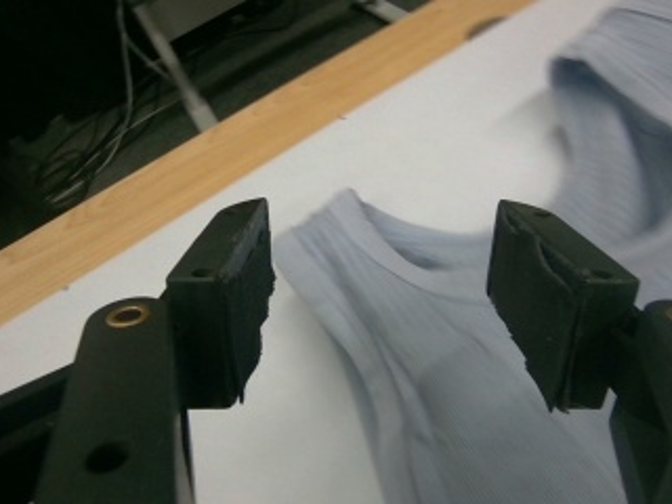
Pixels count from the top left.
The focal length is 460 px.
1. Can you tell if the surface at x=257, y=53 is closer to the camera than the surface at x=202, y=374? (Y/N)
N
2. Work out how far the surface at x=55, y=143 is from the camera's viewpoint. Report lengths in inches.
66.6 in
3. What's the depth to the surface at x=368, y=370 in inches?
7.2 in
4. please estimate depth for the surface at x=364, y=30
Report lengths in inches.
64.8 in
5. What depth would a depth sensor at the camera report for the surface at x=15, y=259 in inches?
13.1 in
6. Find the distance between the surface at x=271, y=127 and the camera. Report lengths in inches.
13.8 in
